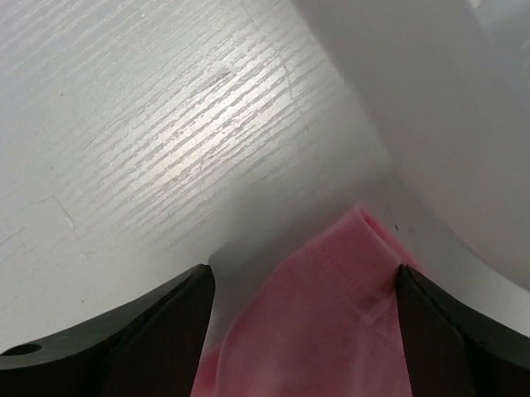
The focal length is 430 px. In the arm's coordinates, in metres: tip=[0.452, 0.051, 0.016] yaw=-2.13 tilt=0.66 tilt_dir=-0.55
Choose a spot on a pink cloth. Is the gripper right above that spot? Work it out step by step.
Pink cloth: pixel (322, 375)
Spot straight below the gripper: (304, 277)
Error right in the picture ≈ 0.007 m
Error up in the picture ≈ -0.036 m
Picture right, in the arm's axes = (cos(yaw), sin(yaw)) = (cos(-2.13), sin(-2.13)) = (-0.531, -0.848)
Picture up, in the arm's axes = (-sin(yaw), cos(yaw)) = (0.848, -0.531)
Move = error right · picture right + error up · picture up = 0.007 · (-0.531, -0.848) + (-0.036) · (0.848, -0.531) = (-0.034, 0.013) m
Goal = tip + move = (0.452, 0.051) + (-0.034, 0.013) = (0.418, 0.064) m
Distance to move = √((-0.034)² + 0.013²) = 0.036 m
Lined up (within 0.02 m)? 0.036 ≥ 0.02, so no
